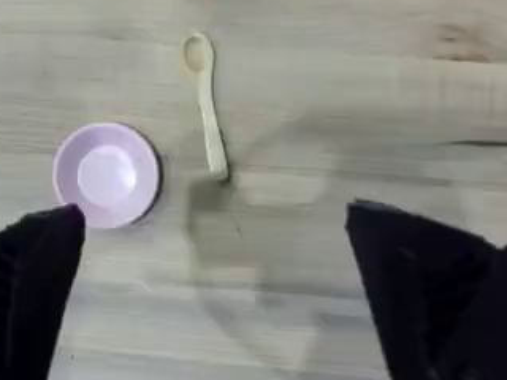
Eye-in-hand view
the pink plate distance from lens (mm) ... 435
true width of the pink plate (mm) ... 78
the spoon camera distance (mm) ... 431
the pink plate at <106, 178> to the spoon at <198, 49> dist (mm) ... 118
